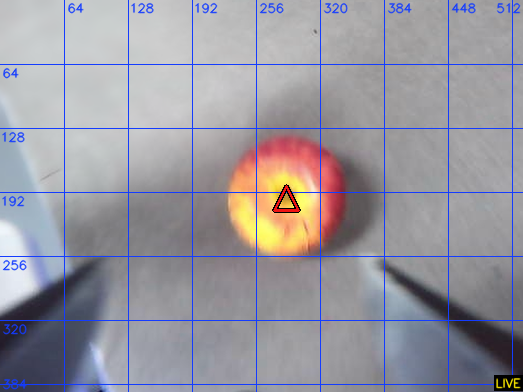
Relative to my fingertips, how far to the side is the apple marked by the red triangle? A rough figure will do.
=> 27 millimeters right
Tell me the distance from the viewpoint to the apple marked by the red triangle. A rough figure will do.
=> 287 millimeters
